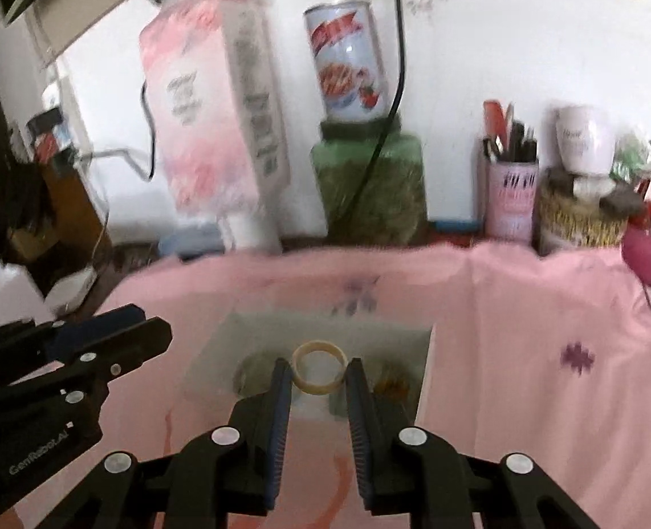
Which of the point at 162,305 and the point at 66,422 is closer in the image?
the point at 66,422

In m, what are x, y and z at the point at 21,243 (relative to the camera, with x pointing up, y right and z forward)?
(0.180, -2.091, 1.737)

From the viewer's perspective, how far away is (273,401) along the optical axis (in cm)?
9.1

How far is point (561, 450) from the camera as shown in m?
0.177

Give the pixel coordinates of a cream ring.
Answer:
(318, 368)

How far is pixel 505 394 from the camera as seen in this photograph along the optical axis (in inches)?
9.08

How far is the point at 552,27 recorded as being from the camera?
248mm

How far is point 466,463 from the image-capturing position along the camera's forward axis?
68mm

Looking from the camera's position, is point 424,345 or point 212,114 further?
point 212,114

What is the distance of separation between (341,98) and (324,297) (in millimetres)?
203

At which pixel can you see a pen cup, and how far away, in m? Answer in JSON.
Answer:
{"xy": [511, 196], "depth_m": 0.319}

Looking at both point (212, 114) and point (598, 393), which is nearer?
point (598, 393)

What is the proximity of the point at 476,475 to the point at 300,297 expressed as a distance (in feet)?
1.025

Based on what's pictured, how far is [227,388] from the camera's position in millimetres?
293

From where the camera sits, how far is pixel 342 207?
36.7 cm

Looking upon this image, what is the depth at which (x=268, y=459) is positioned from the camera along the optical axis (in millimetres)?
70

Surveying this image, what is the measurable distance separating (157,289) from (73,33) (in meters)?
0.498

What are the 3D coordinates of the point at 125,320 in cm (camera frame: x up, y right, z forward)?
(-2.9, -10.5, 16.1)

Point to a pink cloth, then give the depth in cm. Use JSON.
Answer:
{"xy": [577, 401], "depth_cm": 20.3}

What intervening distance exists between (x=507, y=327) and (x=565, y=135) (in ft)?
0.667
